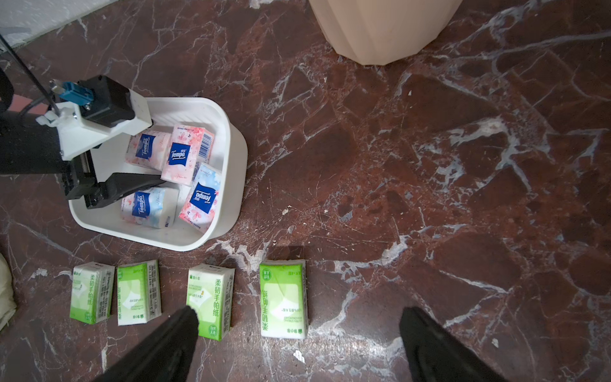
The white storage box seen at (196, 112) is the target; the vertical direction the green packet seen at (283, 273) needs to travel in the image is up.
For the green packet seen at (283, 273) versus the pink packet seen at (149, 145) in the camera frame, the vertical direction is down.
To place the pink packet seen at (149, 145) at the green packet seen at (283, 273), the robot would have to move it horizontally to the right in the image.
